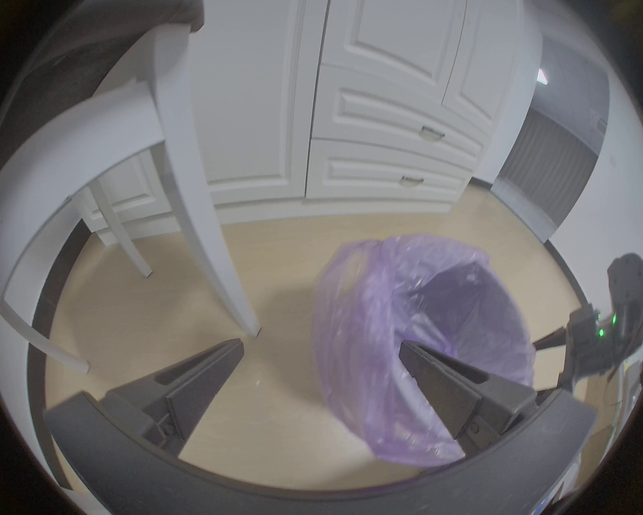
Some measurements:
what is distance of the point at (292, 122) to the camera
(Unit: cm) The camera is 34.9 centimeters from the point at (292, 122).
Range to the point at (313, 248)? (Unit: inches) Somewhere near 20.0 inches.
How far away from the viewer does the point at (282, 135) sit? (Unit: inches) The depth is 14.5 inches.
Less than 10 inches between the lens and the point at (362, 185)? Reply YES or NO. NO
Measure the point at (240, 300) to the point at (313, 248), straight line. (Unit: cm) Around 31.4 centimeters, point to point.
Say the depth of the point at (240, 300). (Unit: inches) It's roughly 8.5 inches from the lens.
